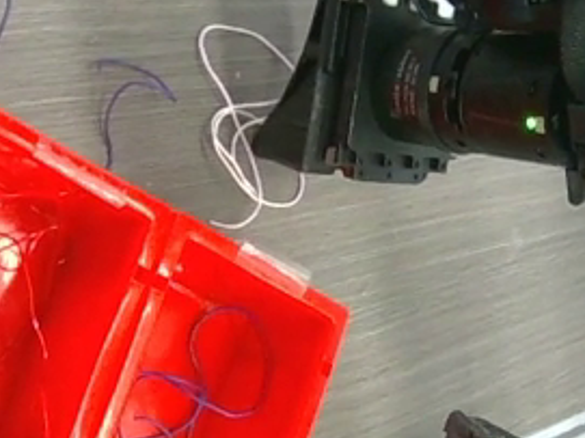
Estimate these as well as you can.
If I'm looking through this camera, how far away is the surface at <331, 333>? 447 mm.
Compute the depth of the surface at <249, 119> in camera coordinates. 518 mm or so.
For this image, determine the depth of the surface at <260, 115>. 523 mm from the camera.
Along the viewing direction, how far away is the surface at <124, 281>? Approximately 374 mm.
